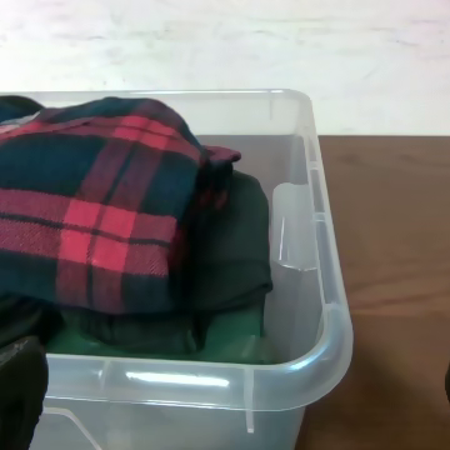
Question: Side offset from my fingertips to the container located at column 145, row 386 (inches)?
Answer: Something like 1.2 inches left.

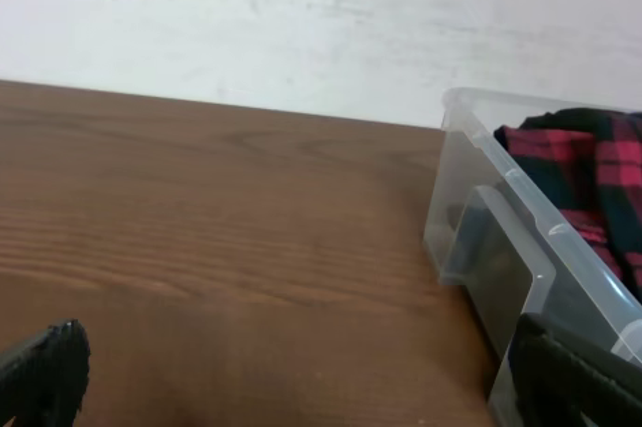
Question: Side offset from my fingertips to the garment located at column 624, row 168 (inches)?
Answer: Something like 7.8 inches right.

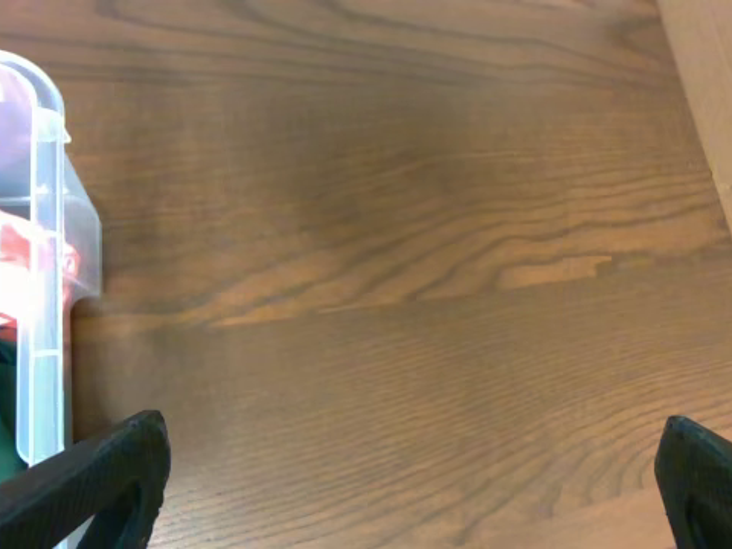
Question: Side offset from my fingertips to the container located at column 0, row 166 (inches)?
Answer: Something like 9.7 inches left.

